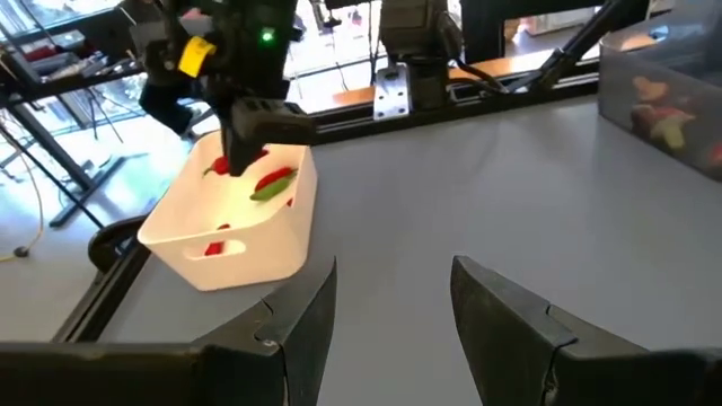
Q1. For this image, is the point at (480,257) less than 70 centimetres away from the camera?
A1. Yes.

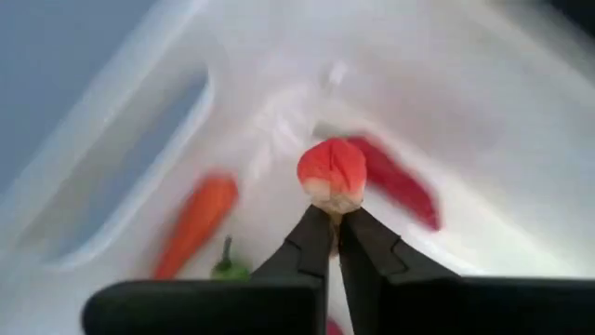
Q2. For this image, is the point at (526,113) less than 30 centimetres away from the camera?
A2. Yes.

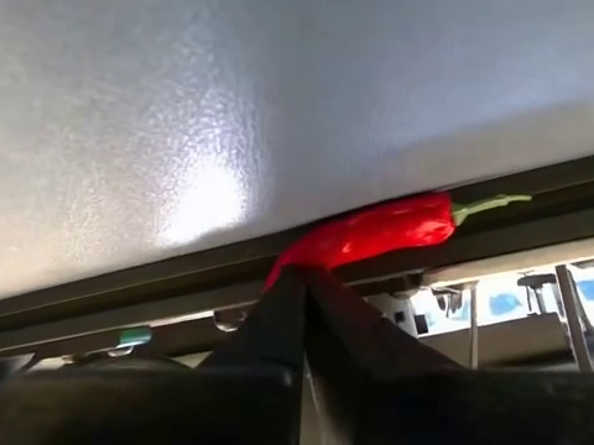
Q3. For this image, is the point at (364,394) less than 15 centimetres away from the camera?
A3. Yes.

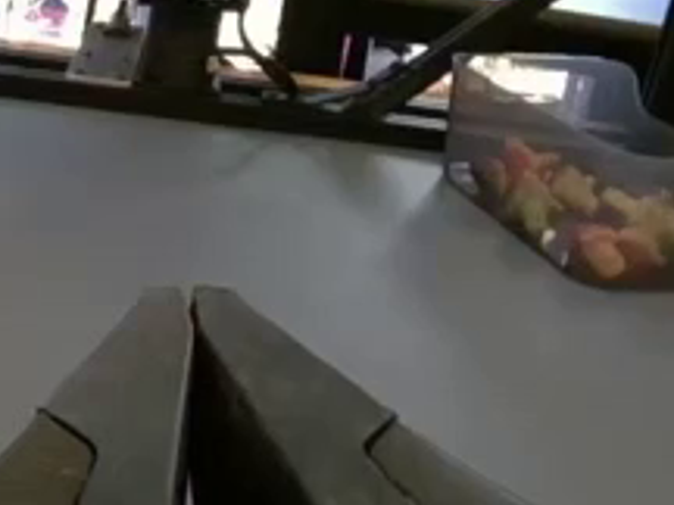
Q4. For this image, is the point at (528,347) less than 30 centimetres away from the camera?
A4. No.

